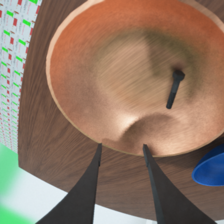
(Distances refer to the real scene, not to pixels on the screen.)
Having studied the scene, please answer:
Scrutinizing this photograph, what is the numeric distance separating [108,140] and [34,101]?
4.25 inches

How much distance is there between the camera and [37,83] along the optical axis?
0.502ft

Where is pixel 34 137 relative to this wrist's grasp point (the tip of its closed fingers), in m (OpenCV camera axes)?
(-0.150, 0.015, 0.121)

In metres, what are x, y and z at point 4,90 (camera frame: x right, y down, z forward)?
(-1.351, -0.268, 1.628)

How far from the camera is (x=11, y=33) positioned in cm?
101.0

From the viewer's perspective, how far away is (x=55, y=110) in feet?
0.587

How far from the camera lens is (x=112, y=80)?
0.122 meters

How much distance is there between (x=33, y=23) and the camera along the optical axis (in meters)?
0.921

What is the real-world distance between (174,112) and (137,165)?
13.0cm

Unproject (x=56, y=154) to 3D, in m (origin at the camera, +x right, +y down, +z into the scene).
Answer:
(-0.109, 0.085, 0.286)

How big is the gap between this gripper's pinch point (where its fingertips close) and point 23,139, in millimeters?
252

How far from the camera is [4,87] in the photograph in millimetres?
1579

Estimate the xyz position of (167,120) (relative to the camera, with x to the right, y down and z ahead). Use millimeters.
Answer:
(49, 8, 132)

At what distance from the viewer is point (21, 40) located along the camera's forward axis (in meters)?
1.049

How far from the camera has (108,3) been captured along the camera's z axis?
60mm

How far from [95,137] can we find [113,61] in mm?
69

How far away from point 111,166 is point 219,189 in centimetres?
23.9

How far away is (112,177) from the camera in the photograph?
0.297 meters

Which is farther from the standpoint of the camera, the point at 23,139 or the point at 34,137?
the point at 23,139

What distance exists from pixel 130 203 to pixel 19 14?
4.502 feet

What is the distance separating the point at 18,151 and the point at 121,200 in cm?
35.6
